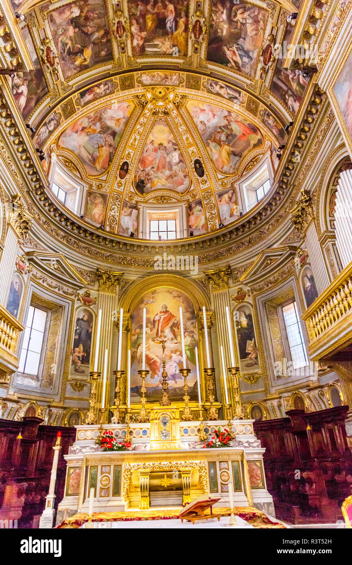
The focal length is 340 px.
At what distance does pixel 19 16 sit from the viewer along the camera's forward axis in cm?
964

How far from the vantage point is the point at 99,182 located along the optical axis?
17281mm

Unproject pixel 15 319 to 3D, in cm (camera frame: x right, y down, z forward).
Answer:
(-350, 81, 742)

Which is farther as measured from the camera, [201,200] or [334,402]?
[201,200]

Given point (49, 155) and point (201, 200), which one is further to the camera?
point (201, 200)

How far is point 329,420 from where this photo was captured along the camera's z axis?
8680 mm

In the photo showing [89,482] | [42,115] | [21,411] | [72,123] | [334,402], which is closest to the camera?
[89,482]

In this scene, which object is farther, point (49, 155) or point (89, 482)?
point (49, 155)

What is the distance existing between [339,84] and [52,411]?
41.1 ft

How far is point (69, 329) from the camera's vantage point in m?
13.5

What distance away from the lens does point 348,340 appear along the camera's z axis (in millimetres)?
6156

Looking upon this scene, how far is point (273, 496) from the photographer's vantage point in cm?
1007

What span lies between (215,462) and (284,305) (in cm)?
738

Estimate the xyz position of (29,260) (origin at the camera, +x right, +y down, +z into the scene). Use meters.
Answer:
(-5.20, -0.78, 12.05)

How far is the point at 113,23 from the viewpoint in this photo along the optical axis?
41.7ft

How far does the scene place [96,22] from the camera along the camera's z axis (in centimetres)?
1247

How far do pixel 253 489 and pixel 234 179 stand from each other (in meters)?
13.6

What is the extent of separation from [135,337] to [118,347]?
3.02ft

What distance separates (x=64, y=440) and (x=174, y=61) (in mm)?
15323

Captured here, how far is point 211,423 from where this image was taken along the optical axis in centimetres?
912

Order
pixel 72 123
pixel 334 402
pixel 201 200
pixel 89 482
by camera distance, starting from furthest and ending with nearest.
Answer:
1. pixel 201 200
2. pixel 72 123
3. pixel 334 402
4. pixel 89 482

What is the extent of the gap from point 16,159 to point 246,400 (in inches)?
457

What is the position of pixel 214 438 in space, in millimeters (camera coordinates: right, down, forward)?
(940, 3785, 8250)
